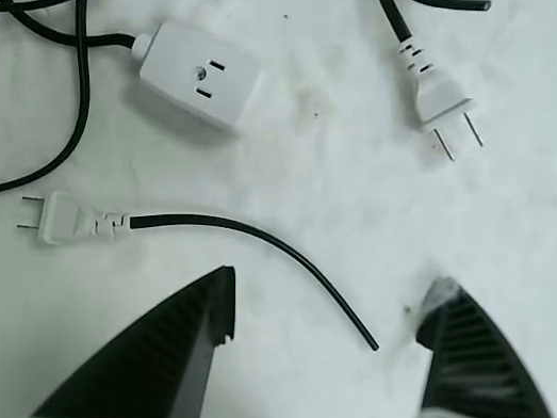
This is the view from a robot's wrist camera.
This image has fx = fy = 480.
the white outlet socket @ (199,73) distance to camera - 0.192 m
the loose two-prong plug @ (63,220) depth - 0.202 m
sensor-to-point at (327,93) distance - 0.209 m
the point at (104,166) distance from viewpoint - 0.213 m
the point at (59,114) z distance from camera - 0.213 m
